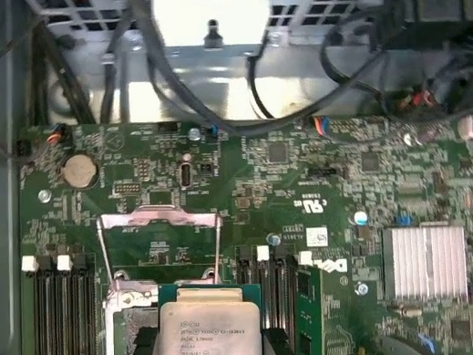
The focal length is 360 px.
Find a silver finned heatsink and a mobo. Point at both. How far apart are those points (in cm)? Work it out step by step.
Silver finned heatsink: pixel (424, 260), depth ~ 21.4 cm
Mobo: pixel (313, 171), depth ~ 22.1 cm
Offset in the image plane ~ 8.4 cm
Depth offset = 22.1 - 21.4 = 0.7 cm
Total distance = sqrt(offset in the image plane**2 + depth offset**2) = sqrt(8.4**2 + 0.7**2) = 8.4 cm
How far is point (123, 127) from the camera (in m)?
0.228
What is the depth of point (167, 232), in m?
0.225
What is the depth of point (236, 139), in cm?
22.7
